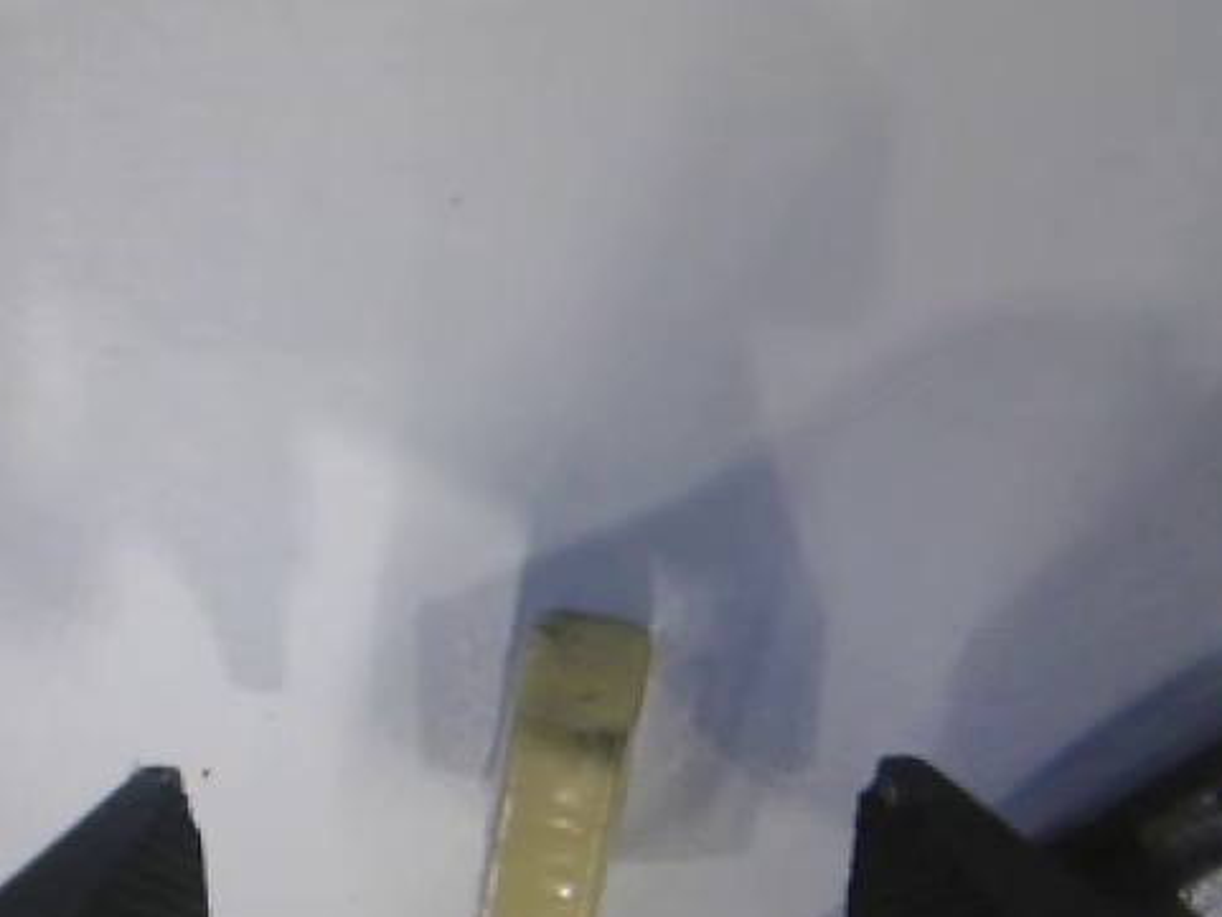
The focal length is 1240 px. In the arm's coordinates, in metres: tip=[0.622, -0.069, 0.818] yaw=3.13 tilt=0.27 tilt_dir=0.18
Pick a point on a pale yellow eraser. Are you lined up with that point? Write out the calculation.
Pale yellow eraser: at (565, 798)
Spot straight below the gripper: (519, 798)
Error right in the picture ≈ 0.005 m
Error up in the picture ≈ 0.003 m
Picture right, in the arm's axes = (cos(yaw), sin(yaw)) = (cos(3.13), sin(3.13)) = (-1.000, 0.012)
Picture up, in the arm's axes = (-sin(yaw), cos(yaw)) = (-0.012, -1.000)
Move = error right × picture right + error up × picture up = 0.005 × (-1.000, 0.012) + 0.003 × (-0.012, -1.000) = (-0.005, -0.003) m
New position = tip + move = (0.622, -0.069) + (-0.005, -0.003) = (0.617, -0.072) m
Length of the move = √((-0.005)² + (-0.003)²) = 0.006 m
Lined up (within 0.02 m)? 0.006 < 0.02, so yes
